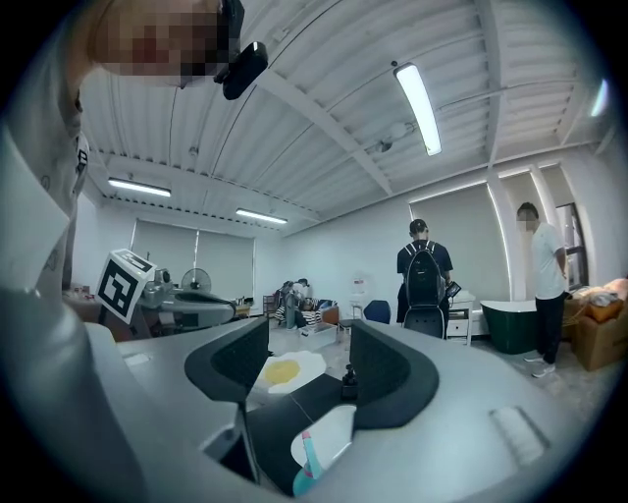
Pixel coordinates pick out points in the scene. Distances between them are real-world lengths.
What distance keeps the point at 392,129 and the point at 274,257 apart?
14.612ft

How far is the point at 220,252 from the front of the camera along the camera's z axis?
151.24 inches

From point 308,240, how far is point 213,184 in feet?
8.946

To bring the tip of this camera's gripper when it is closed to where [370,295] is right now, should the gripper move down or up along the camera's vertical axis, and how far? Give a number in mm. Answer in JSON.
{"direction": "down", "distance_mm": 860}

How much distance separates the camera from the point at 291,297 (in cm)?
319.7

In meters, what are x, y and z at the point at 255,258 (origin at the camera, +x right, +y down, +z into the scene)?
(-1.788, 0.307, 4.412)

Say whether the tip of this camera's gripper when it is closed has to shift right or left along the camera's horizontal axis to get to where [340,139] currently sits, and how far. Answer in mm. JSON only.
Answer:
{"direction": "right", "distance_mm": 309}

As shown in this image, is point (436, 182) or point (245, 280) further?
point (245, 280)

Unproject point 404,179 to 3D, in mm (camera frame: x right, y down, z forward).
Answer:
(1660, -1266, 2305)

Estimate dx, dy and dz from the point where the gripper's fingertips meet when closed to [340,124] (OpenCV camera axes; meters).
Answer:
(0.315, -1.443, 1.248)

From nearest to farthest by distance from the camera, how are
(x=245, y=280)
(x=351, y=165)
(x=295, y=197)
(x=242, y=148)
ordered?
(x=242, y=148), (x=351, y=165), (x=295, y=197), (x=245, y=280)

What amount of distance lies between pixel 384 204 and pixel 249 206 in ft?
9.705

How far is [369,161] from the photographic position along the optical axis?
1.849m

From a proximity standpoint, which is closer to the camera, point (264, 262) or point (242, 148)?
point (242, 148)

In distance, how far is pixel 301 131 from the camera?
1.440 meters

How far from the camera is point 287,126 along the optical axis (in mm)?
1358

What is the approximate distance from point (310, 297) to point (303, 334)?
4.949ft

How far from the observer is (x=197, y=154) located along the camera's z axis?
1496 millimetres

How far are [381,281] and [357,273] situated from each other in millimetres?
524

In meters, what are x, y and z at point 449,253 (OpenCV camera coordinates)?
(2.290, 0.084, 1.972)

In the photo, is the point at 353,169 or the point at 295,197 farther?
the point at 295,197

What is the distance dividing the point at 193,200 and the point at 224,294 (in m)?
2.552

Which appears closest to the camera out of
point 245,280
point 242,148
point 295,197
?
point 242,148

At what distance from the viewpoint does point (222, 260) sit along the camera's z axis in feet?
12.619

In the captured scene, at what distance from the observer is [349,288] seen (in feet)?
10.133

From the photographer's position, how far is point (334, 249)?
3526mm

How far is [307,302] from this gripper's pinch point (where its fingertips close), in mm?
3759
